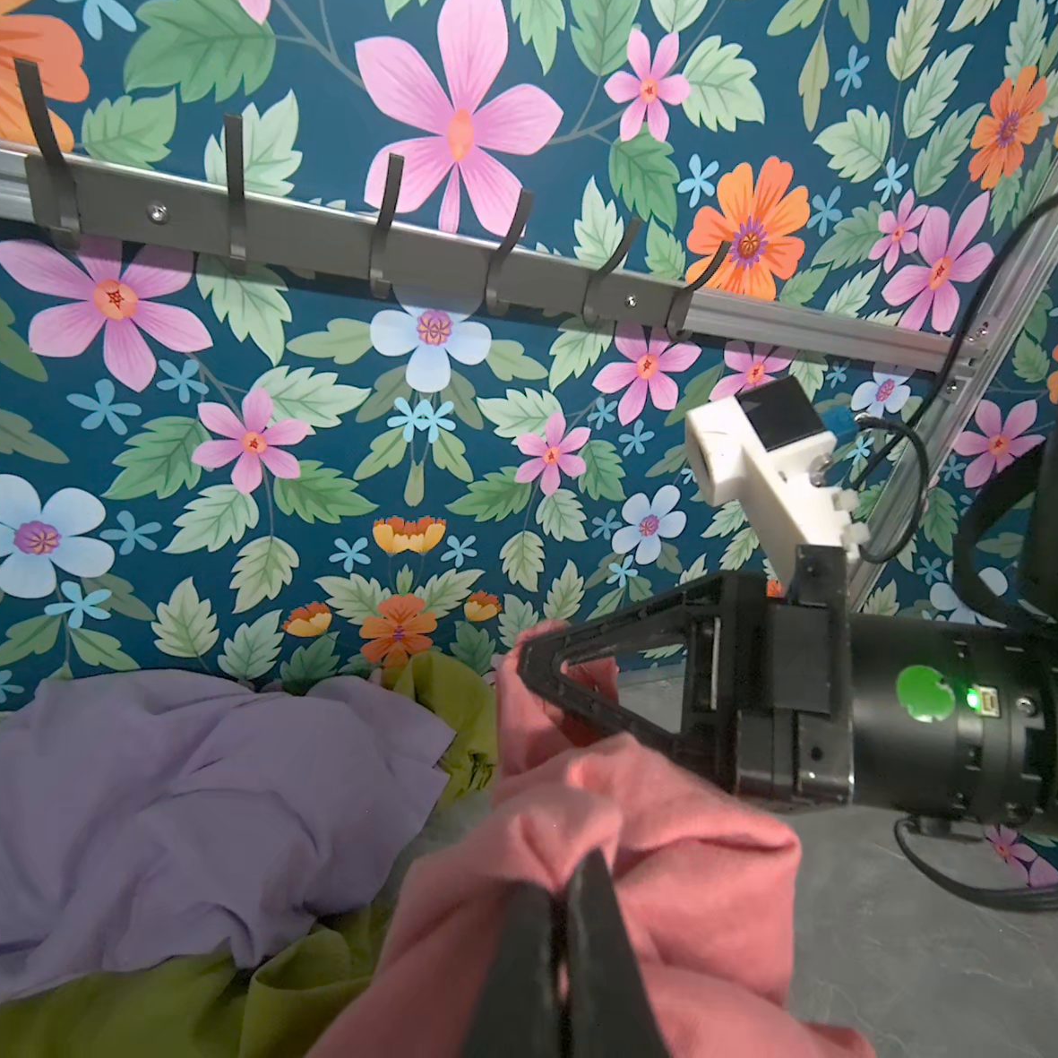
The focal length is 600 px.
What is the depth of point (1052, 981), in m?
0.527
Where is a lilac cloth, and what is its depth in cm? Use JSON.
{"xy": [169, 813], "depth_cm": 35.4}
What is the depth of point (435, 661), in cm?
53.0
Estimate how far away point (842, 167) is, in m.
0.483
